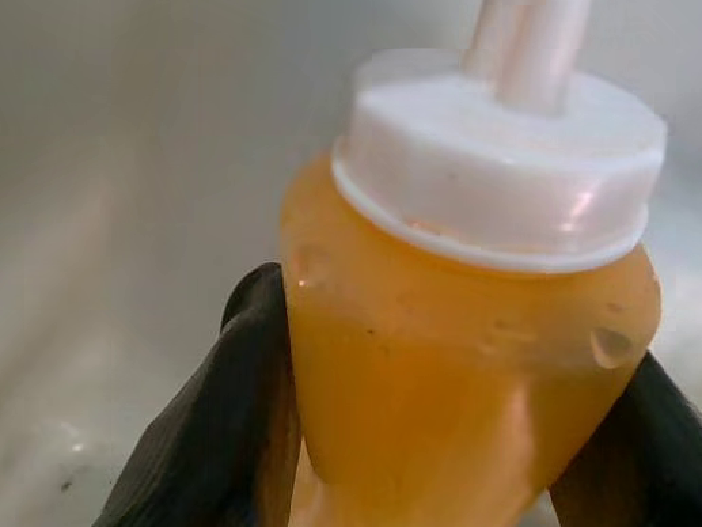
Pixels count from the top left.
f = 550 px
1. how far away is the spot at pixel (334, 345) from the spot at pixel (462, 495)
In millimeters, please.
25 mm.
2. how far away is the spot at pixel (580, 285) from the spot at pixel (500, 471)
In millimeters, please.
25 mm.
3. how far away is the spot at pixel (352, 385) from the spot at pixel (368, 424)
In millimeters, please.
6 mm.
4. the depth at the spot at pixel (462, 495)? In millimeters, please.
66 mm.
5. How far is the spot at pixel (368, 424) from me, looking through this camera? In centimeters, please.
6.5 cm.
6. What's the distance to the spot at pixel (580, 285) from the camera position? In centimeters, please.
6.7 cm.
